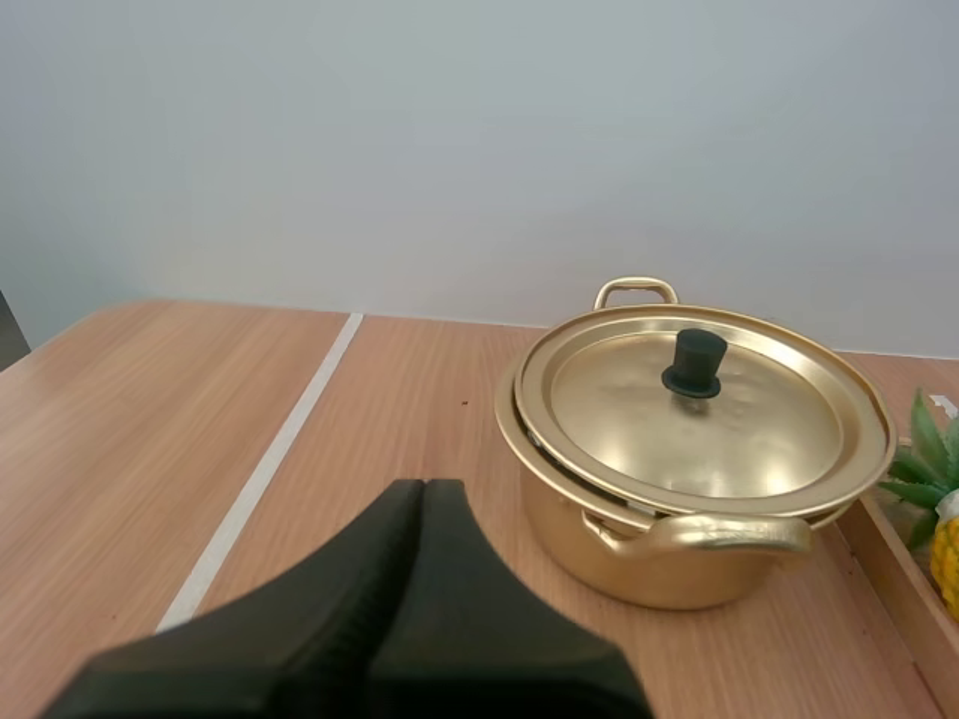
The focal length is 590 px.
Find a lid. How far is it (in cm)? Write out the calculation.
Position in the image: (730, 415)
Opposite edges: (533, 347), (875, 479)
Apparent size = √((875 − 533)² + (479 − 347)²) = 367 px
Actual size ≈ 16.4 cm
Depth = focal length × actual size ÷ apparent size = 590 × 16.4 ÷ 367 = 26.4 cm
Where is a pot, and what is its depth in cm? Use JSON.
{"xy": [661, 538], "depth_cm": 19.2}
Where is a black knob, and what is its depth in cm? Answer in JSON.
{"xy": [691, 378], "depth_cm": 26.7}
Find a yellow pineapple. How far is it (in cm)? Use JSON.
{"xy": [923, 471], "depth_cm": 27.6}
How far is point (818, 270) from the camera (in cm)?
44.1
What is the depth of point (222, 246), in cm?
47.8
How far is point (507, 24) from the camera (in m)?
0.371
